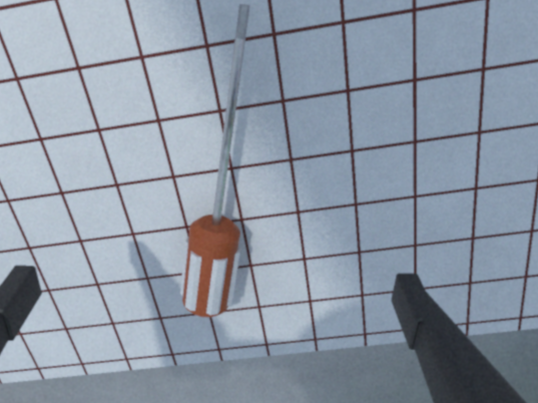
the screwdriver ahead of fingertips along the gripper's pointing direction: 0.04 metres
